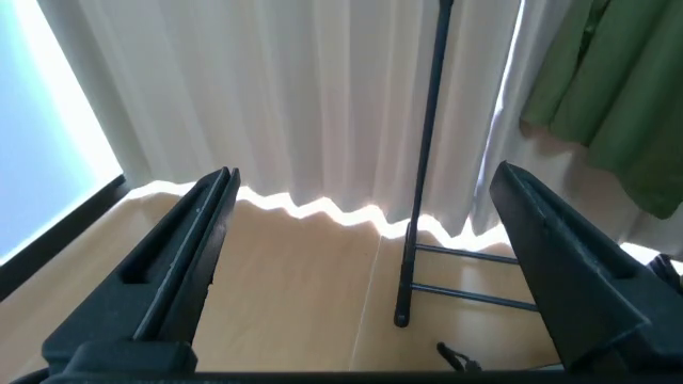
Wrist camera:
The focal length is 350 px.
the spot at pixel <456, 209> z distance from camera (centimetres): 116
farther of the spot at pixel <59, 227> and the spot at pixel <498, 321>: spot at pixel <59, 227>
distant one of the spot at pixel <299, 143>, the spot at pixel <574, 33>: spot at pixel <299, 143>
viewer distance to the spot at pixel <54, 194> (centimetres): 131
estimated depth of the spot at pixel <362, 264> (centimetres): 117
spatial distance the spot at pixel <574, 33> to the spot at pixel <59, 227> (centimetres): 174
